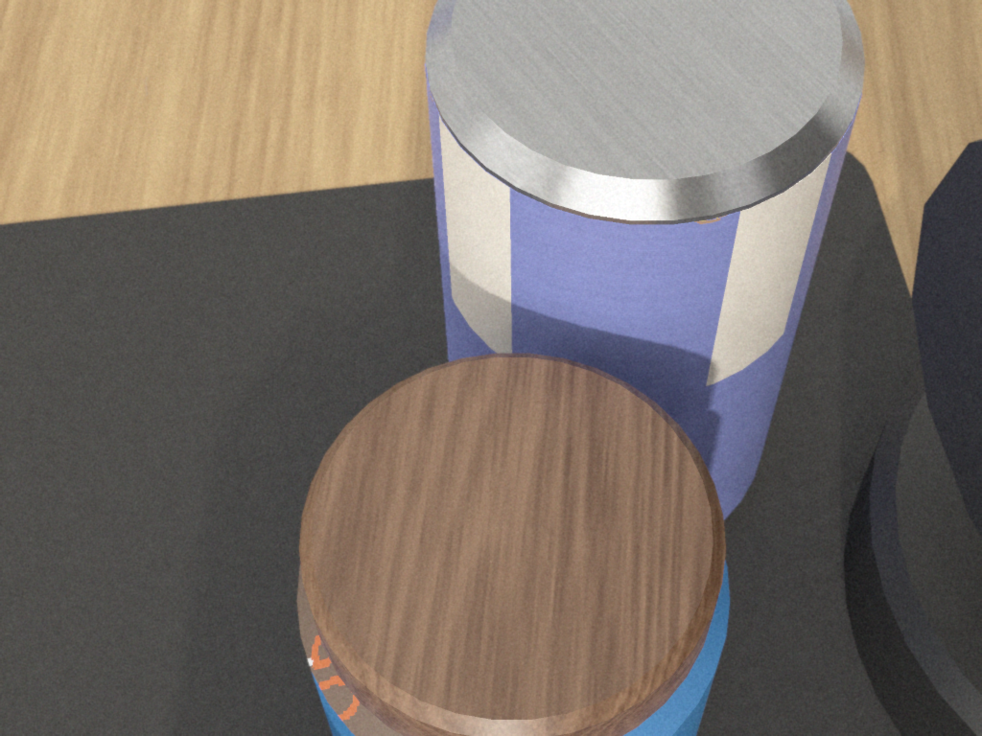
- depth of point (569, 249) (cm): 21.9
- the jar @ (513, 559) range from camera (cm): 20.8
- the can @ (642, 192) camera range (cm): 20.9
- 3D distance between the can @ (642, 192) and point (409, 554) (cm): 6.0
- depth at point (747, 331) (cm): 24.2
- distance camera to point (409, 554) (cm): 20.9
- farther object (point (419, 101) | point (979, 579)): point (419, 101)
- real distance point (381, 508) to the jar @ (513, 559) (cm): 2.0
